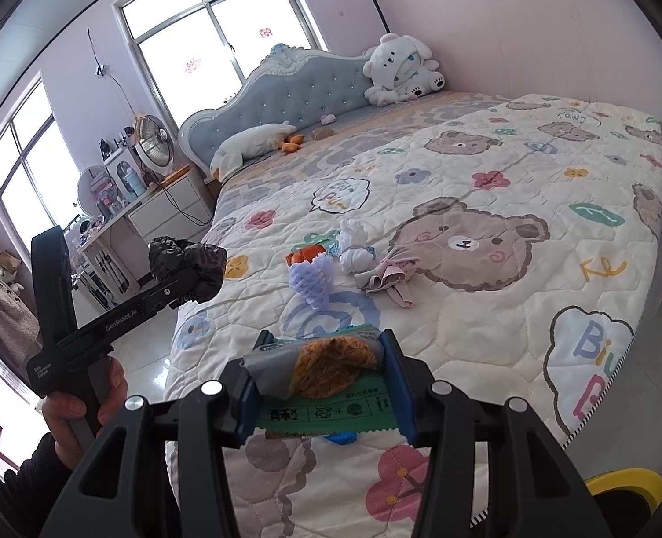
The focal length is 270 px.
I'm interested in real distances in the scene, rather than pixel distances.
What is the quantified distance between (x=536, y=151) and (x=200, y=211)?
193.0cm

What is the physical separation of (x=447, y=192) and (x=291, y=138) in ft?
4.470

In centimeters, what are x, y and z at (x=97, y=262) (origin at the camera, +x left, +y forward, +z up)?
(213.4, 178.5, 5.2)

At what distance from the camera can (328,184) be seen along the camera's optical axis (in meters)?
0.690

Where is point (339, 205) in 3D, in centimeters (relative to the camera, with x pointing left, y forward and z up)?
(-1.8, 56.4, 13.4)

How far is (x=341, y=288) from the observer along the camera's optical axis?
359mm

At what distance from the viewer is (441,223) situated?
0.392 metres

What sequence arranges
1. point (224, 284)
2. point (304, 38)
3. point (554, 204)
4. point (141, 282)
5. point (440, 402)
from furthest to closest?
point (141, 282) → point (304, 38) → point (224, 284) → point (554, 204) → point (440, 402)

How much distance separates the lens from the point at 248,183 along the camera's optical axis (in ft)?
3.688

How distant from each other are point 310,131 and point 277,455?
1929 millimetres

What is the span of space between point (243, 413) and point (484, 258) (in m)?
0.326

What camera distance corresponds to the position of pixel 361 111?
5.930ft

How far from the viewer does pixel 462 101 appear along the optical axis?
1.234 metres

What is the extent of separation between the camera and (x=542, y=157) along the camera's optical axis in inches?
17.73

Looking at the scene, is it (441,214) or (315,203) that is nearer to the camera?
(441,214)

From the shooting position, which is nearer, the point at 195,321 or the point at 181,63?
the point at 195,321

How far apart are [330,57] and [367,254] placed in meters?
2.161

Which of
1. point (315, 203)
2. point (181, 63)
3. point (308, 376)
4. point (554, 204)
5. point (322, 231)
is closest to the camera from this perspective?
point (308, 376)

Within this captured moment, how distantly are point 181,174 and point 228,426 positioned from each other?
2028mm

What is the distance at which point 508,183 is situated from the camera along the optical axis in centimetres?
41.4

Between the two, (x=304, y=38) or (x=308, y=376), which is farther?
(x=304, y=38)

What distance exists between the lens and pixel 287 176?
98.5cm

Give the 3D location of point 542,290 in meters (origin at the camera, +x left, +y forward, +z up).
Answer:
(-0.236, 0.234, -0.024)
